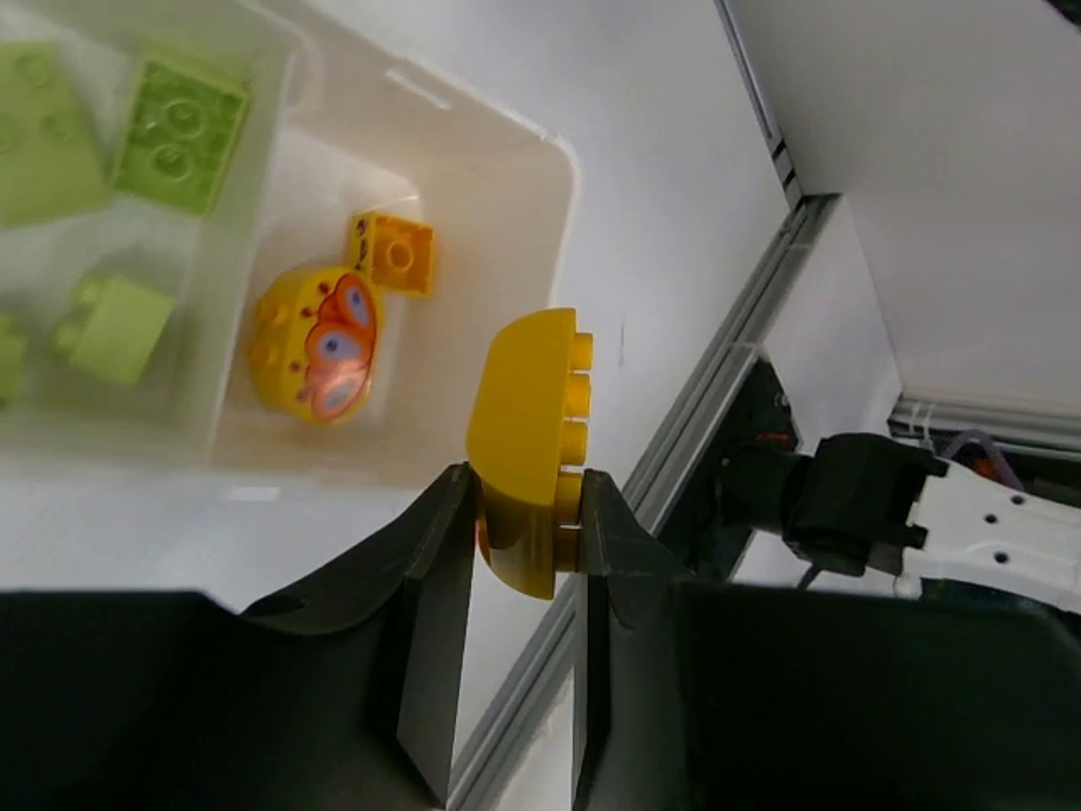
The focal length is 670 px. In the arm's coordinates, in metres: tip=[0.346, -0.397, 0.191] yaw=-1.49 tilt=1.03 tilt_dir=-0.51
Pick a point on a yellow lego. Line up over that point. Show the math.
Yellow lego: at (321, 313)
Spot straight below the gripper: (248, 422)
Offset right in the picture ≈ 0.018 m
Offset up in the picture ≈ 0.044 m
Picture right, in the arm's axes = (cos(yaw), sin(yaw)) = (cos(-1.49), sin(-1.49)) = (0.081, -0.997)
Picture up, in the arm's axes = (-sin(yaw), cos(yaw)) = (0.997, 0.081)
Move = offset right × picture right + offset up × picture up = 0.018 × (0.081, -0.997) + 0.044 × (0.997, 0.081) = (0.045, -0.014) m
Target = tip + move = (0.346, -0.397) + (0.045, -0.014) = (0.391, -0.411) m
Length of the move = √(0.045² + (-0.014)²) = 0.047 m
Lined up before moving (within 0.02 m)? 0.047 ≥ 0.02, so no
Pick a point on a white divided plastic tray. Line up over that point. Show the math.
White divided plastic tray: at (355, 127)
Spot straight below the gripper: (248, 422)
Offset right in the picture ≈ 0.037 m
Offset up in the picture ≈ 0.119 m
Picture right, in the arm's axes = (cos(yaw), sin(yaw)) = (cos(-1.49), sin(-1.49)) = (0.081, -0.997)
Picture up, in the arm's axes = (-sin(yaw), cos(yaw)) = (0.997, 0.081)
Move = offset right × picture right + offset up × picture up = 0.037 × (0.081, -0.997) + 0.119 × (0.997, 0.081) = (0.122, -0.027) m
Target = tip + move = (0.346, -0.397) + (0.122, -0.027) = (0.468, -0.424) m
Length of the move = √(0.122² + (-0.027)²) = 0.125 m
Lined up before moving (within 0.02 m)? 0.125 ≥ 0.02, so no
